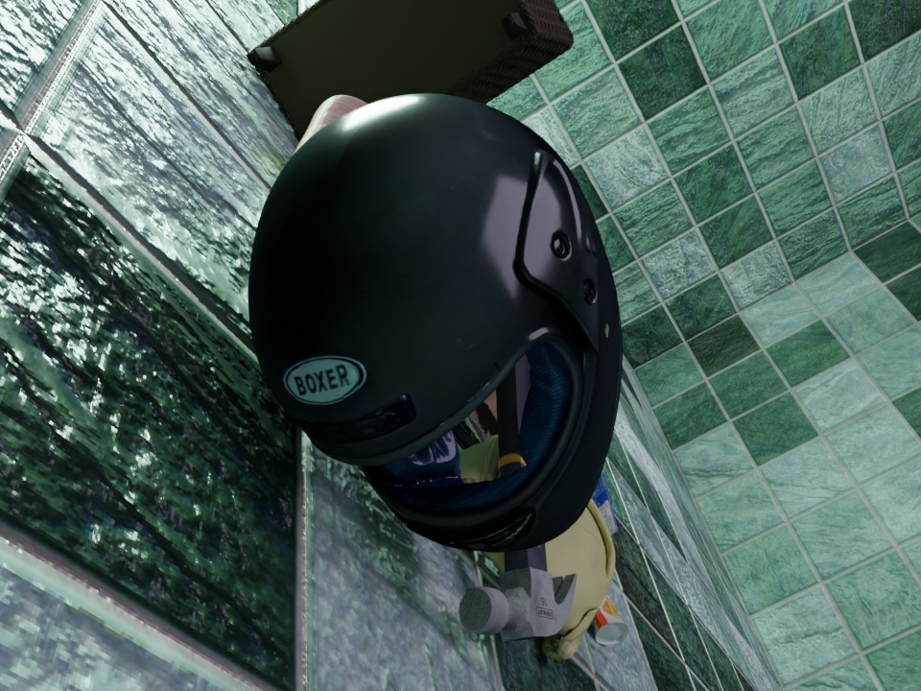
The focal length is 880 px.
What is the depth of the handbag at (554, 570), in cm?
85.2
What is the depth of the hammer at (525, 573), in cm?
77.0
